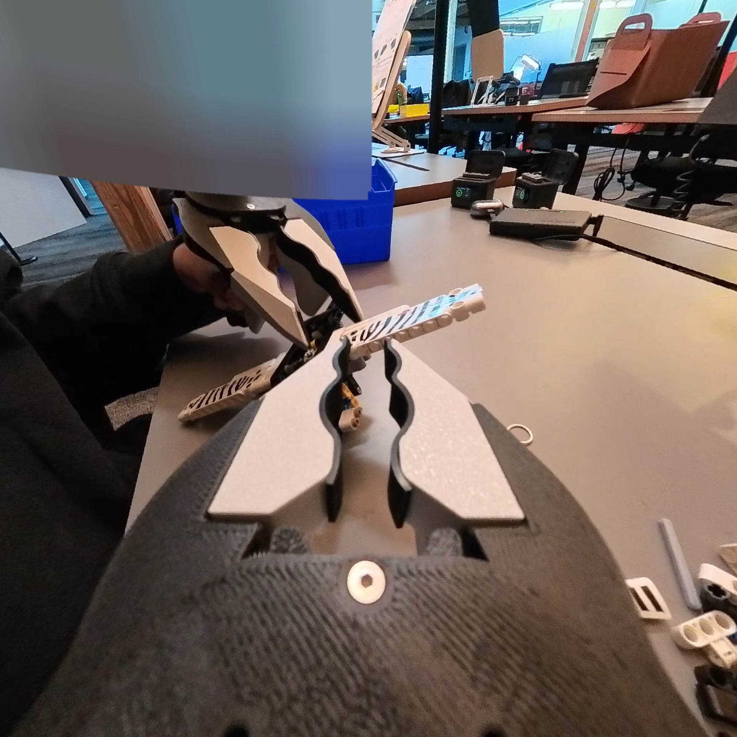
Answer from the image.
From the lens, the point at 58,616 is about 0.151 m away.
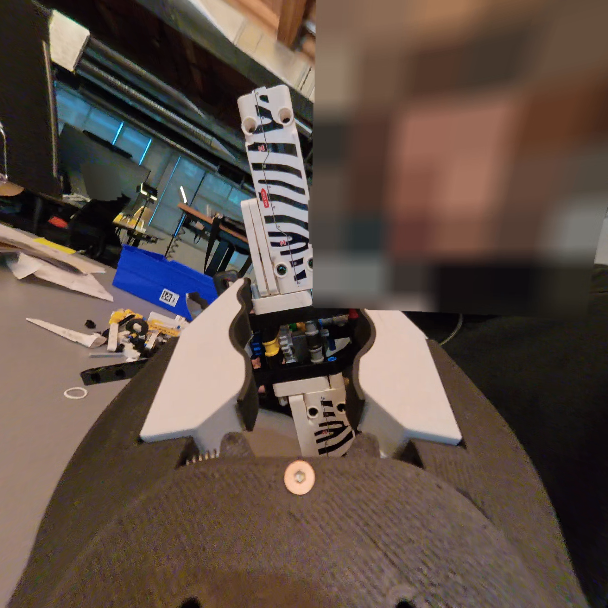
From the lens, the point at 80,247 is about 2.198 m away.
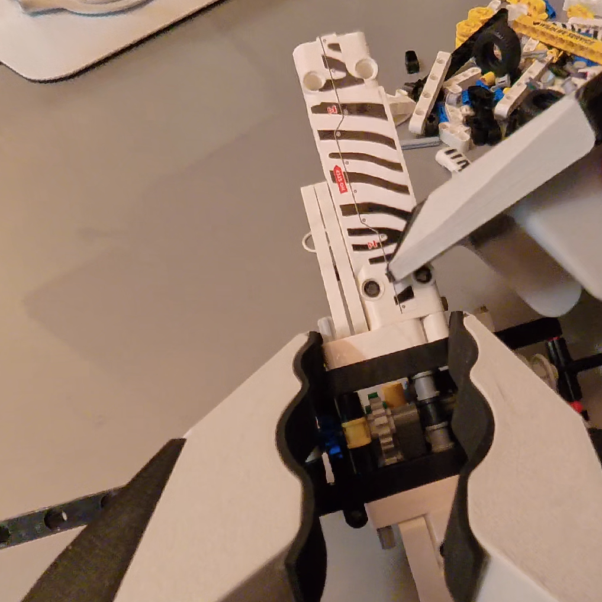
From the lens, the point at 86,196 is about 0.330 m away.
